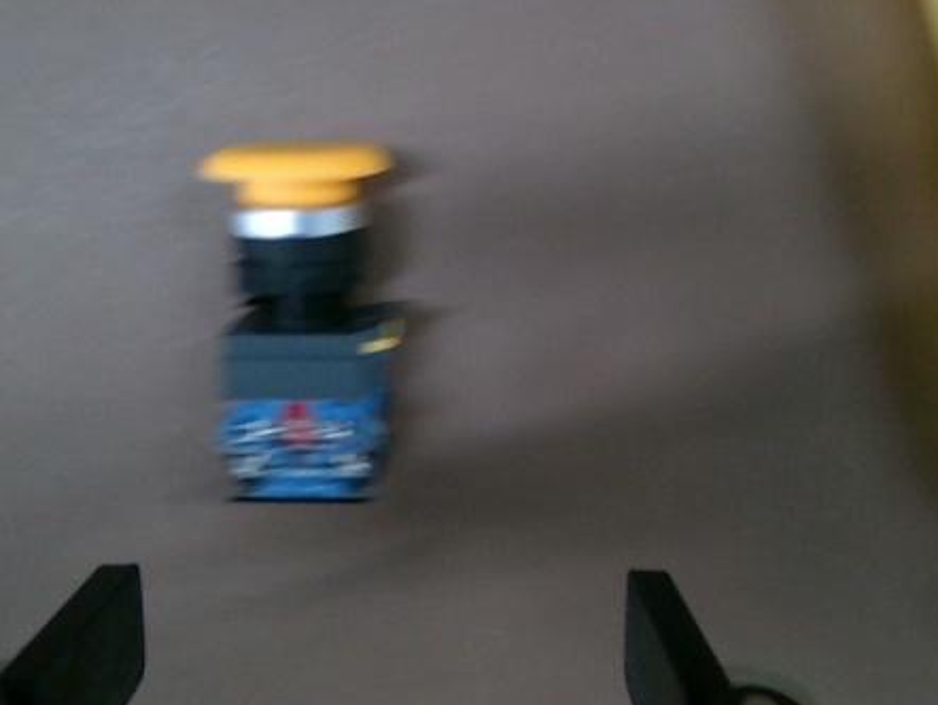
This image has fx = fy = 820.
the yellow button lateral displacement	0.024 metres left.
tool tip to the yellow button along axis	0.026 metres.
